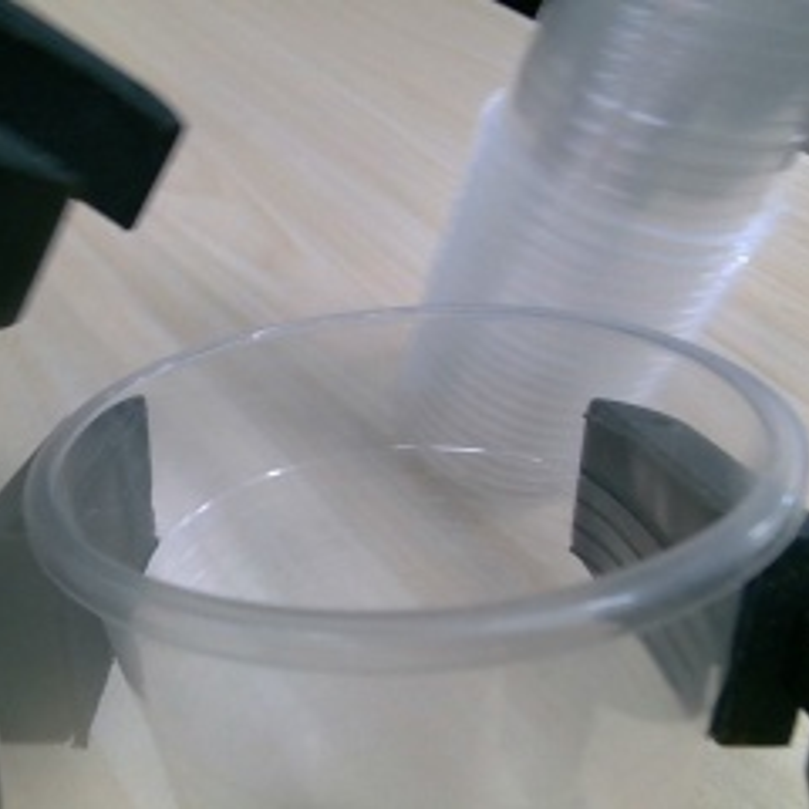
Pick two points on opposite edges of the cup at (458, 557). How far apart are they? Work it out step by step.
Actual size ≈ 7.2 cm
Endpoints: (38, 557), (770, 557)
Apparent size = 770 - 38 = 732 px
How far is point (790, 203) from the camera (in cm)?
38.0
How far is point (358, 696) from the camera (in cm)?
6.3
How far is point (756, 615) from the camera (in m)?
0.074
